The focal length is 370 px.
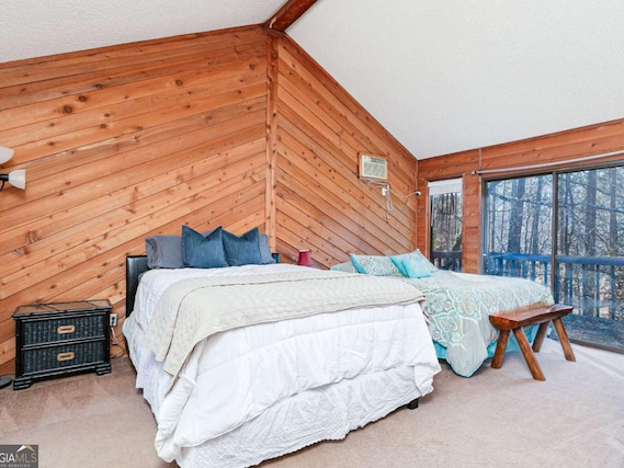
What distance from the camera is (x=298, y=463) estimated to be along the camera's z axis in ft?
5.83

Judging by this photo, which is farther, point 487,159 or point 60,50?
point 487,159

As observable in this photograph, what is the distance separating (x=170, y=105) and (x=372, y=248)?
301 cm

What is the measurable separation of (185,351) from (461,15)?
3423mm

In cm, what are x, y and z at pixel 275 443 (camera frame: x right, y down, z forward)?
(-17, 99, 176)

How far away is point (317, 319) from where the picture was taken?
6.32 feet

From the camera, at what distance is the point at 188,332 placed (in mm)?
1647

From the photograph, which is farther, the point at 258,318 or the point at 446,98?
the point at 446,98

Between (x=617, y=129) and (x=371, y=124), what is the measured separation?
8.83 feet

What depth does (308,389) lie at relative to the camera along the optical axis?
1856 mm

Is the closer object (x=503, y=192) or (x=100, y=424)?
(x=100, y=424)

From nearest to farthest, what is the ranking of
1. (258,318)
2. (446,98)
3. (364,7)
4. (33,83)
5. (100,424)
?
(258,318) → (100,424) → (33,83) → (364,7) → (446,98)

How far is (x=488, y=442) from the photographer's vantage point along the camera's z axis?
195 cm

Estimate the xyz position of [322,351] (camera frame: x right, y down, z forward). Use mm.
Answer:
(57, 602, 1910)

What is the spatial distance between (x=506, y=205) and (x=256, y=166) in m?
3.10

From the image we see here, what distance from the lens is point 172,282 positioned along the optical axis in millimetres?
2458

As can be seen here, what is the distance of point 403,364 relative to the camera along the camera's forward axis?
2.22 meters

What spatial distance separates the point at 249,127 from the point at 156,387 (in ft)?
9.38

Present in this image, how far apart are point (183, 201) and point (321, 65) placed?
7.93ft

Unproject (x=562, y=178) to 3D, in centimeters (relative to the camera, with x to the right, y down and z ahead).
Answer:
(275, -62, 404)

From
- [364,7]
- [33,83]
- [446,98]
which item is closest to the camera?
[33,83]

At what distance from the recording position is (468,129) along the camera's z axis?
4.49 metres

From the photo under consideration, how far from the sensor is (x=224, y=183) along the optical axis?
390 cm
